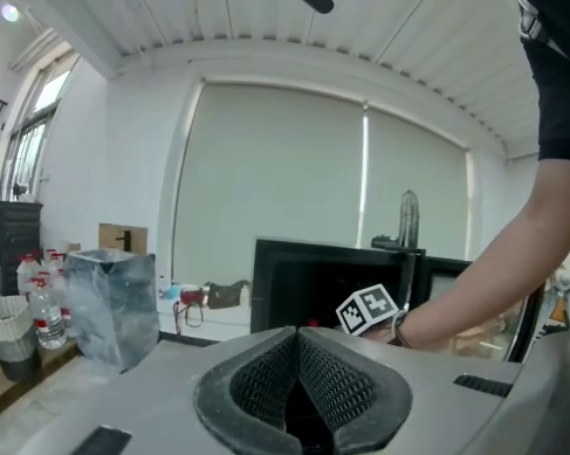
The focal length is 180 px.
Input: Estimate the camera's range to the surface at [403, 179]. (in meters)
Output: 1.64
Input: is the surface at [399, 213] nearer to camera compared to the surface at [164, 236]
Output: Nope
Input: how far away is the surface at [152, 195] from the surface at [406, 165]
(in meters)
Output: 2.47
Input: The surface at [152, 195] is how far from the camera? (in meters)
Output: 1.29
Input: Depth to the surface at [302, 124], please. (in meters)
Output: 1.59
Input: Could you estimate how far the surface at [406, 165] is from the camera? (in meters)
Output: 1.64
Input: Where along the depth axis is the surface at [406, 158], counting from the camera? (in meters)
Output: 1.65
